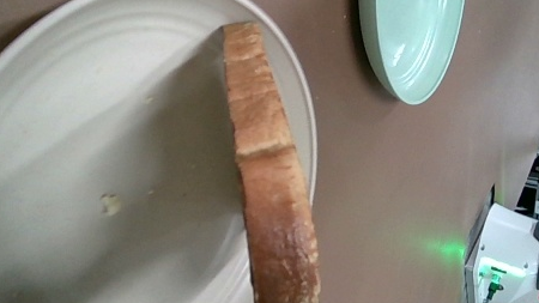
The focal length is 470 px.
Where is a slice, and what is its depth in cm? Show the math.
Position in the image: (270, 204)
Edge pixels: (241, 182), (303, 174)
Size in pixels = √((303 − 241)² + (182 − 174)²) = 63 px
Physical size ≈ 1.6 cm
Distance = focal length × physical size / size in pixels = 470 × 1.6 / 63 = 11.9 cm
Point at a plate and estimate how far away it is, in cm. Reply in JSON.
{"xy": [73, 217], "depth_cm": 18.1}
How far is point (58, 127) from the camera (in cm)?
17.0
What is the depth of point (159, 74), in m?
0.205
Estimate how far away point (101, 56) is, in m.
0.180
